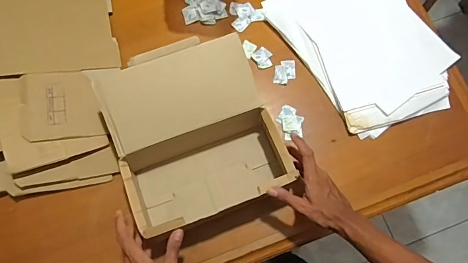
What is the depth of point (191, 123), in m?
0.62
